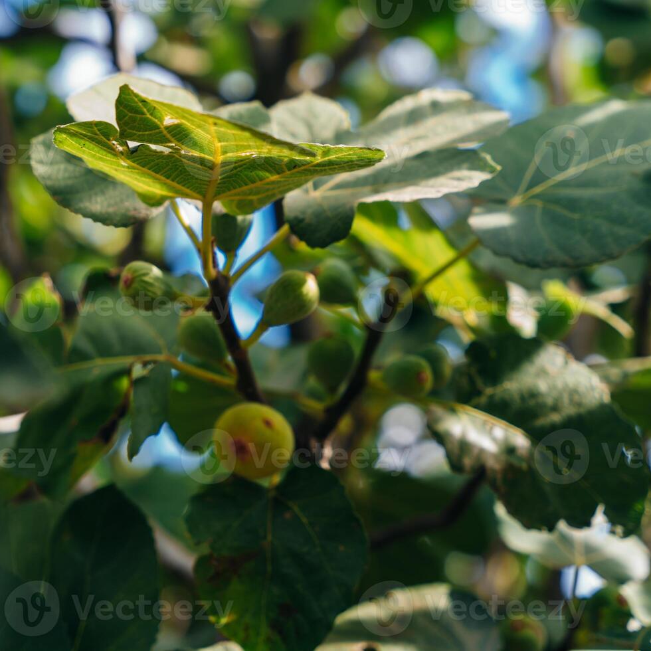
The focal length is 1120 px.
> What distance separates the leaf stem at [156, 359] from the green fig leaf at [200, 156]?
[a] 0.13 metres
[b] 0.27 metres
a
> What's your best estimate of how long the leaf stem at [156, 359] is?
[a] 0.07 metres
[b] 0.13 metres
a
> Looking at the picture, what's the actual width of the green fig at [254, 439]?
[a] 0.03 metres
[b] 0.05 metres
a
